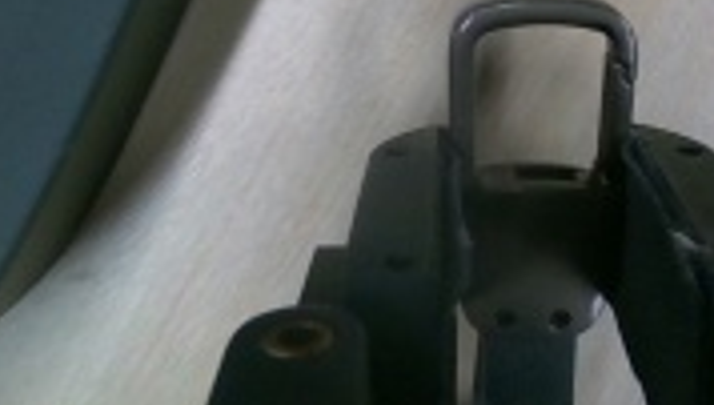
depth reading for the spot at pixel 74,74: 11.8 centimeters.
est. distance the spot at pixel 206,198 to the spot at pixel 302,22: 2.8 centimeters.
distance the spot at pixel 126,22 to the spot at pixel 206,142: 3.4 centimeters.
